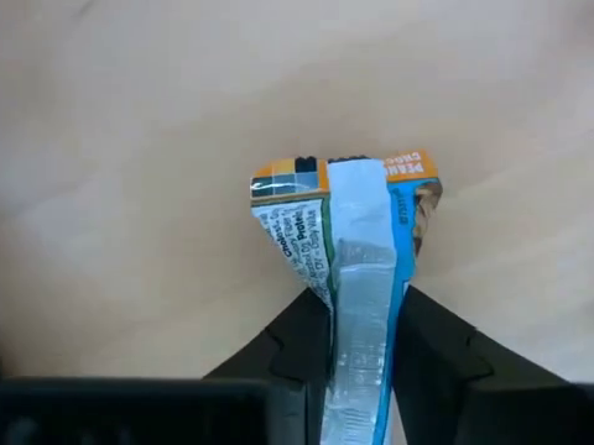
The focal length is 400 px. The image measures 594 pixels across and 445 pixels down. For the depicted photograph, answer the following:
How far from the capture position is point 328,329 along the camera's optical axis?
86 millimetres

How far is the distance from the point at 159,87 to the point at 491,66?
9.1 centimetres

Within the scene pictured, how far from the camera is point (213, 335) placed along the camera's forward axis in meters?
0.127

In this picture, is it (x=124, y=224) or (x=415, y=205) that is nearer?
(x=415, y=205)

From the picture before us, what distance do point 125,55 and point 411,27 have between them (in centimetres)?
7.7

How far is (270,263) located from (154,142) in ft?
0.159

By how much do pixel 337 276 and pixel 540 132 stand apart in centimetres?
7.6

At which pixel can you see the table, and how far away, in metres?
[89, 147], 0.114 metres

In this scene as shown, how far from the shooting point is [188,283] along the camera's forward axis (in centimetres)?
12.3

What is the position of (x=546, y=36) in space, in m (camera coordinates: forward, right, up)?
(0.107, 0.067, 0.050)

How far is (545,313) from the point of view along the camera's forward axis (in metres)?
0.124

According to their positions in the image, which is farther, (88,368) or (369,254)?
(88,368)

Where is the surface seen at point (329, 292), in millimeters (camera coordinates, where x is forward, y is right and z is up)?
(87, 7, -15)

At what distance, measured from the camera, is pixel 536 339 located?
0.412ft

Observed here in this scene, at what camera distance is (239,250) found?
12.0 centimetres

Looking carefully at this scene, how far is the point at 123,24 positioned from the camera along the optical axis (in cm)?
10.7

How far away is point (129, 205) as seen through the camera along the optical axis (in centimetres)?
11.8

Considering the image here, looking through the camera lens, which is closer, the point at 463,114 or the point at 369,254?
the point at 369,254

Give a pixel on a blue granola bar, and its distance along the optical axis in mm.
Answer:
[355, 258], 85 mm
